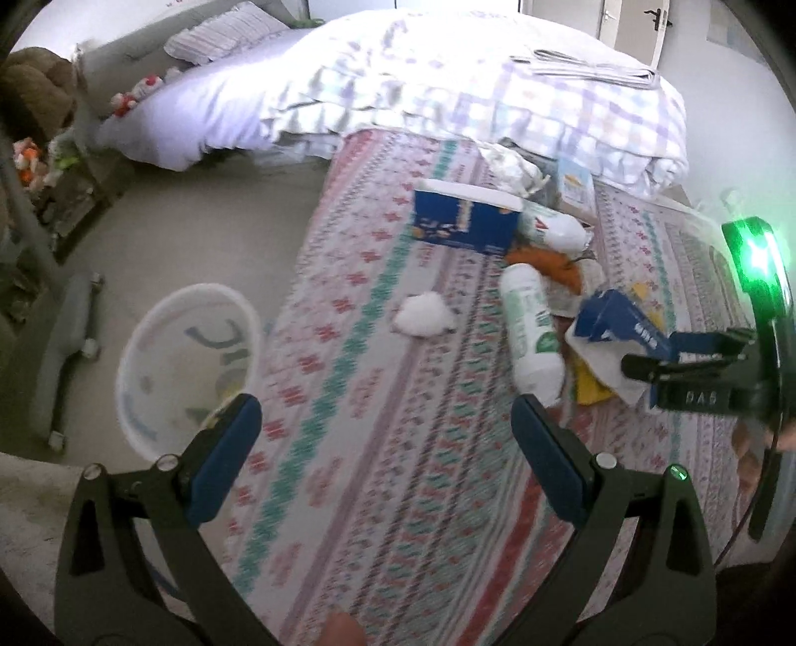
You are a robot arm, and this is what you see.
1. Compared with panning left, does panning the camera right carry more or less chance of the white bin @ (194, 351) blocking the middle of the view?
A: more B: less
B: less
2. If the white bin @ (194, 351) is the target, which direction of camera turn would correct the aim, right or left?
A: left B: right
A: left
